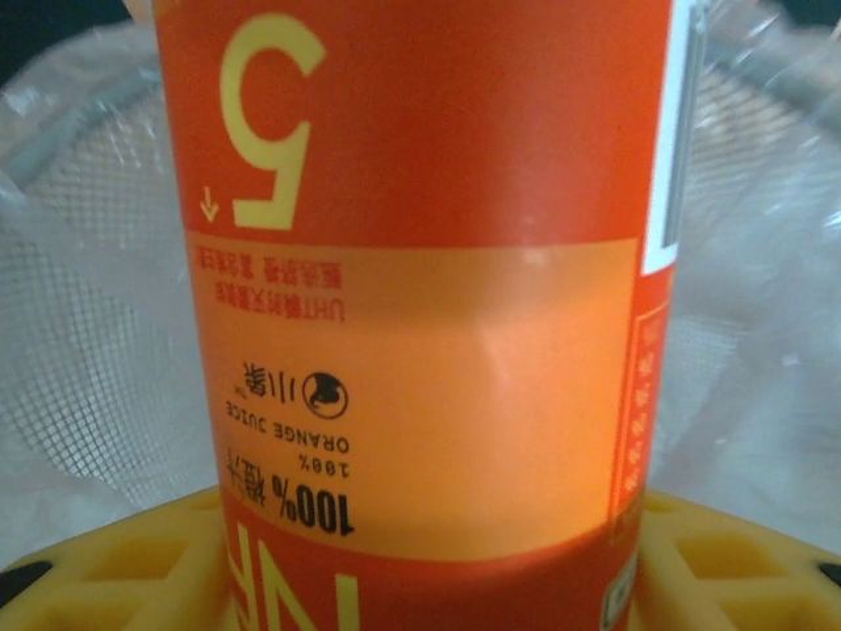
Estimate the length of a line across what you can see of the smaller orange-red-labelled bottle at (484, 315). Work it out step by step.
Real span ≈ 5.1 cm
Endpoints: (197, 315), (666, 315)
Apparent span = 666 − 197 = 469 px
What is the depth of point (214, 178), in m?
0.05
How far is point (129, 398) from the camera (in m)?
0.16
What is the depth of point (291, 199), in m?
0.05
